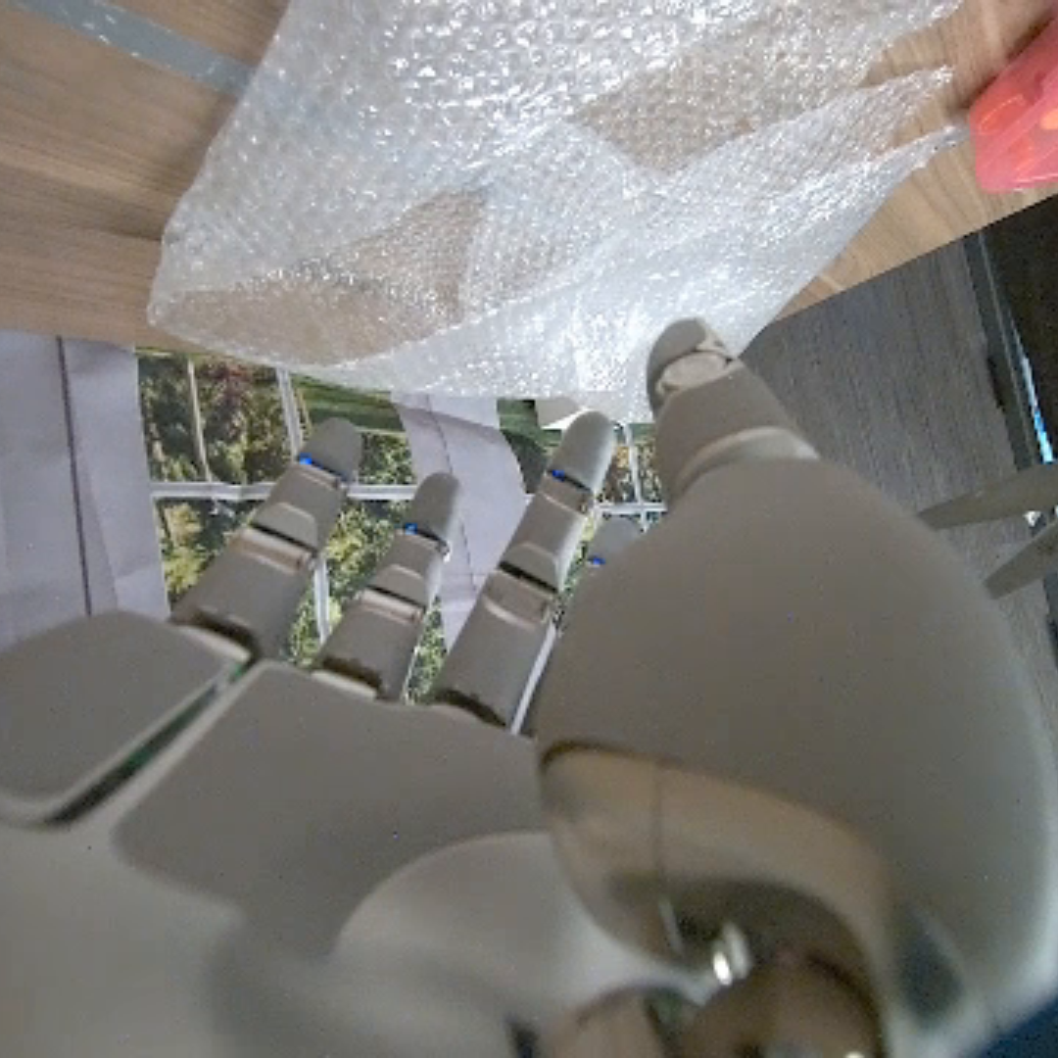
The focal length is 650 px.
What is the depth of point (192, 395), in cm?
50.7
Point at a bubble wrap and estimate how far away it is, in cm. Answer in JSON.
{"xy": [518, 177], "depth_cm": 36.2}
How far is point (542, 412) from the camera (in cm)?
81.6
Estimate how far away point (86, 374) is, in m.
0.455
